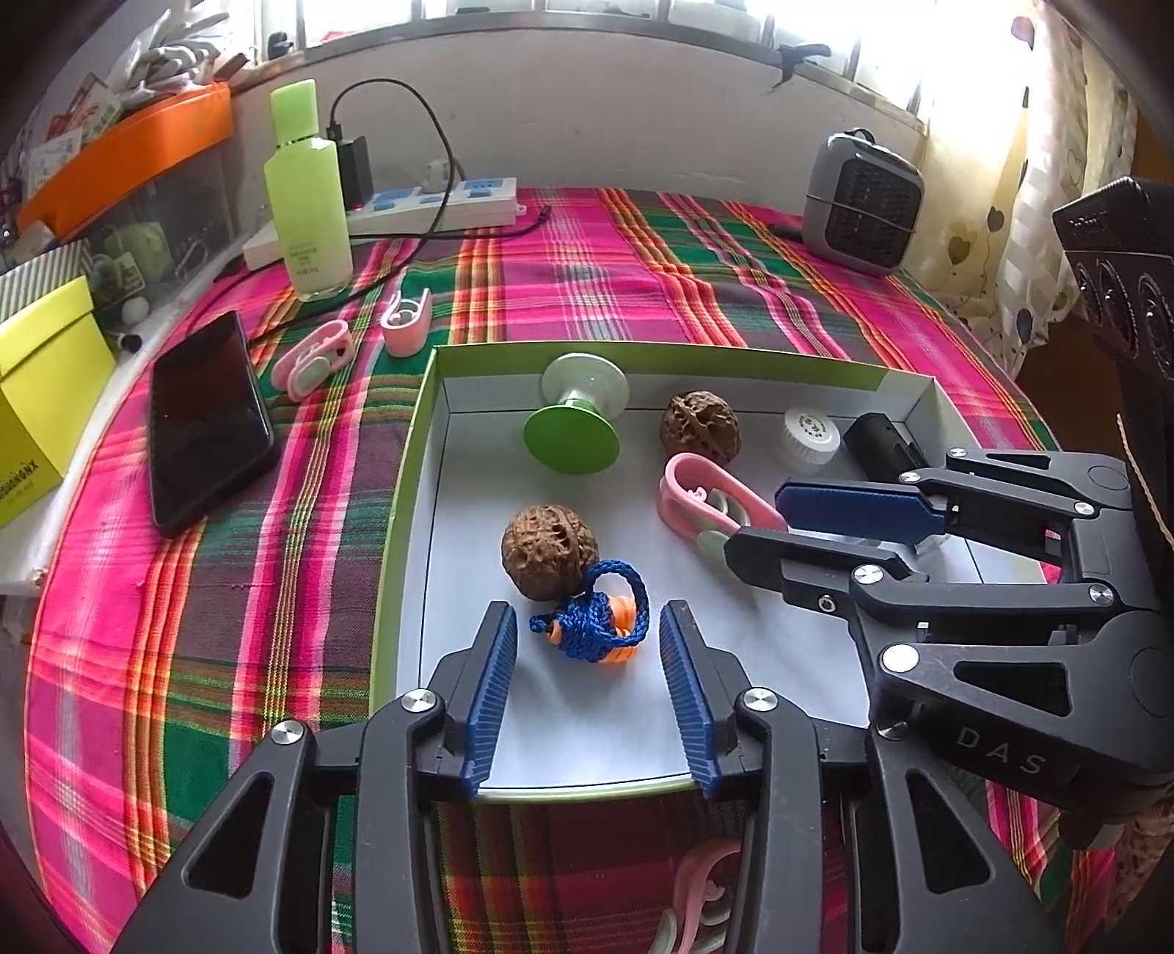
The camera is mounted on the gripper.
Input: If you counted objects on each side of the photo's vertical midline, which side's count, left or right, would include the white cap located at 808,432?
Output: Right
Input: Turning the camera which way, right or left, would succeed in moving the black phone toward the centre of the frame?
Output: Left
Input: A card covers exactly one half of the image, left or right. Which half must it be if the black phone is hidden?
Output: Left
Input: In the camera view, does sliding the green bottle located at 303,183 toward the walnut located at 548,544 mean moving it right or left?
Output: Right
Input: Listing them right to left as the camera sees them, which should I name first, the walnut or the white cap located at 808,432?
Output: The white cap
